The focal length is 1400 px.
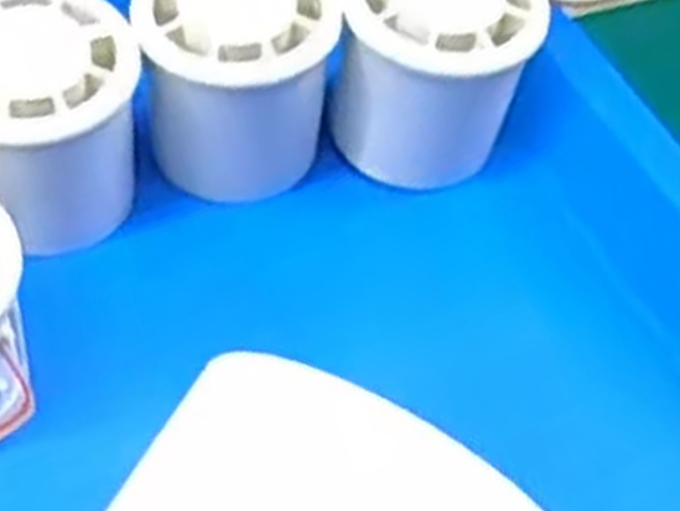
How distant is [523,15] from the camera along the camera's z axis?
1.294 ft

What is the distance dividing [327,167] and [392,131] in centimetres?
3.0

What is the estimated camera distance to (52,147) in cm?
36.6

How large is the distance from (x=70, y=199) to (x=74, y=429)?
6.4 cm

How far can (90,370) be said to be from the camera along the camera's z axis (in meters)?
0.389

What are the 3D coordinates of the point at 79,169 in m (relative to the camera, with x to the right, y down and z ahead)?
(-0.070, -0.023, 0.375)

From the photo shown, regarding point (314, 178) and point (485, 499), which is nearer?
point (485, 499)

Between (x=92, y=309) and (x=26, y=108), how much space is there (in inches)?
2.47

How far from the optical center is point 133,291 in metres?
0.401

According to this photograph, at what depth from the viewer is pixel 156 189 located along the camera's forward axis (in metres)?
0.418

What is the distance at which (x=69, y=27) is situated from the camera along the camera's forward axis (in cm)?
37.8

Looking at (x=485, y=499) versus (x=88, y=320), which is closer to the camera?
(x=485, y=499)

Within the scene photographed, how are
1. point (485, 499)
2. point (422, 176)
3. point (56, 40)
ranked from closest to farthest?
1. point (485, 499)
2. point (56, 40)
3. point (422, 176)

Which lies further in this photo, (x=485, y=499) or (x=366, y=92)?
(x=366, y=92)

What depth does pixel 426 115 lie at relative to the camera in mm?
397

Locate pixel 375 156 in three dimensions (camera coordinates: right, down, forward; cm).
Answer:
(1.0, -2.9, 41.5)

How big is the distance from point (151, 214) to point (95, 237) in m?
0.025

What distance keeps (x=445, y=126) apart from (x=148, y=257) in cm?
9.3

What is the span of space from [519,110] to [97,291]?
0.442 feet

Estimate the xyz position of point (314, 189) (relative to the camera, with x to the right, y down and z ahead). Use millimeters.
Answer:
(-8, -20, 425)

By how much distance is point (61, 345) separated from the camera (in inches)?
15.18

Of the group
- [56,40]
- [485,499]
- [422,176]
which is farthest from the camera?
[422,176]

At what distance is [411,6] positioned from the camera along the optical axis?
392mm
